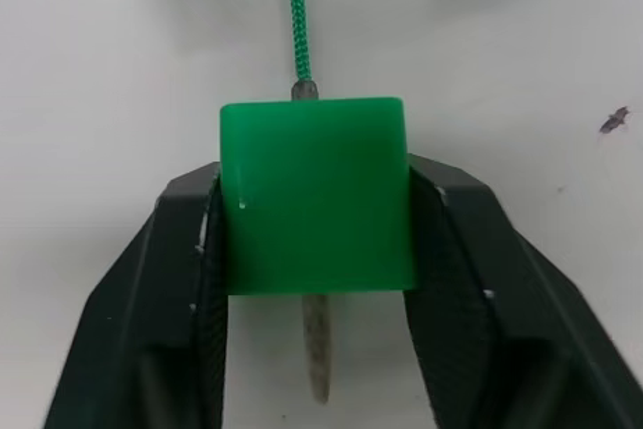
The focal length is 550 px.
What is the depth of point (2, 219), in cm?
11.2
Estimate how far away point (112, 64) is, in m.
0.117
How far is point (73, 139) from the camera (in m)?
0.114
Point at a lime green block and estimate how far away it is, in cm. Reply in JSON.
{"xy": [313, 167], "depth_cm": 8.1}
